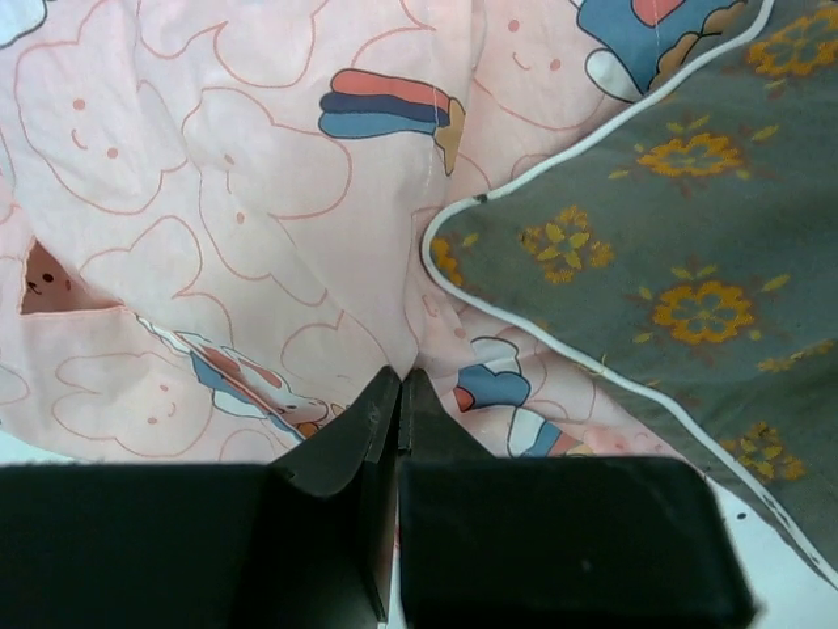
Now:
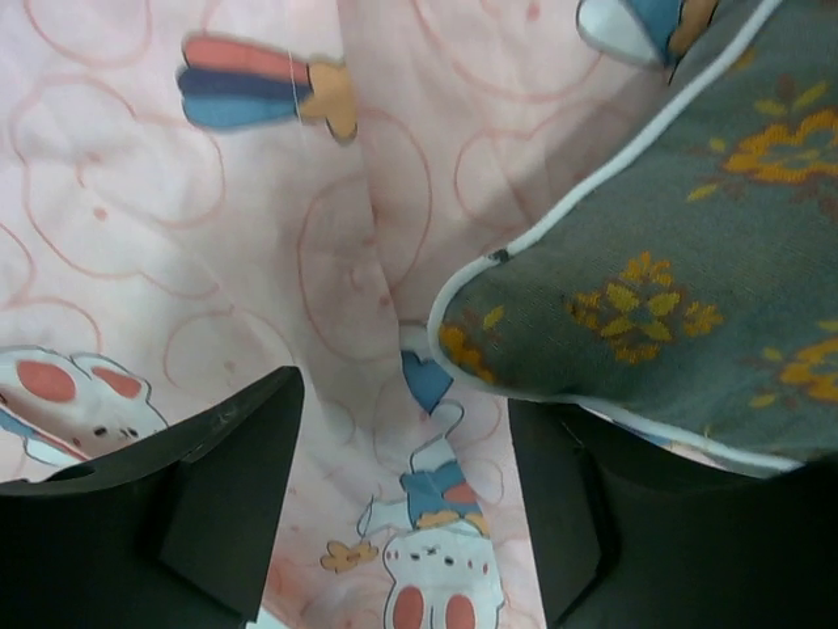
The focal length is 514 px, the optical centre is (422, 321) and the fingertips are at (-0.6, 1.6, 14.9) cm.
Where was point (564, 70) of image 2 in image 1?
[583, 111]
